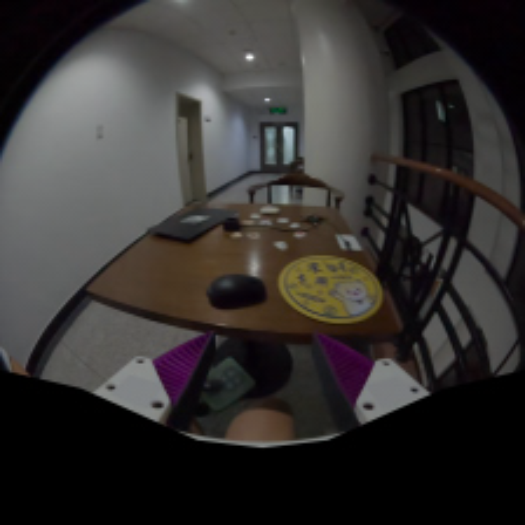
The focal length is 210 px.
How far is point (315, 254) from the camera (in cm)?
51.1
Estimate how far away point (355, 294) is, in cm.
36.7
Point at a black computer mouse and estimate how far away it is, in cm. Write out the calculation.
Pixel: (226, 291)
Endpoints: (236, 275), (236, 308)
Span in pixels = 308 - 275 = 33 px
Real span ≈ 5.7 cm
Depth = focal length × real span / span in pixels = 210 × 5.7 / 33 = 36.3 cm
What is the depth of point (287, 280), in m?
0.415
